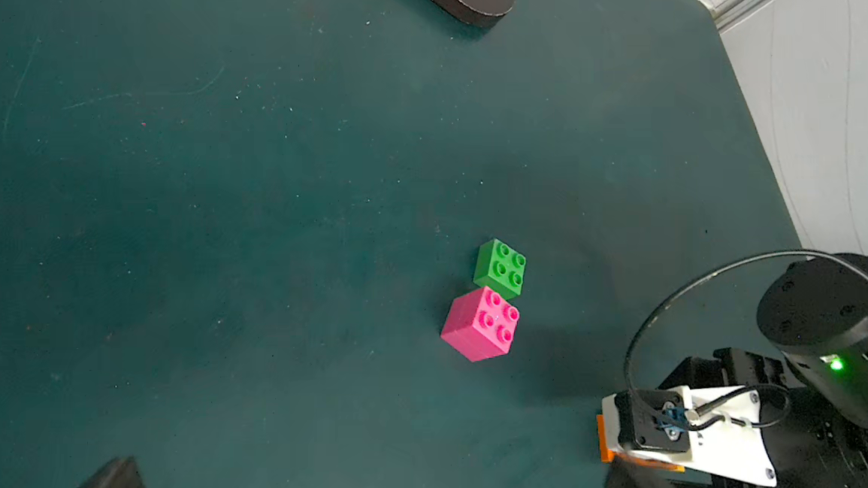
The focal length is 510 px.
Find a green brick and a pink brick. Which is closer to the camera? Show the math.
Green brick: at (499, 260), depth ≈ 38.0 cm
Pink brick: at (479, 328), depth ≈ 32.6 cm
Compare the depths: 32.6 < 38.0
Closer to the camera: pink brick
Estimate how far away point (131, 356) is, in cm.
26.1
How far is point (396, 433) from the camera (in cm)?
31.1
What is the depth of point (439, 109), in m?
0.434
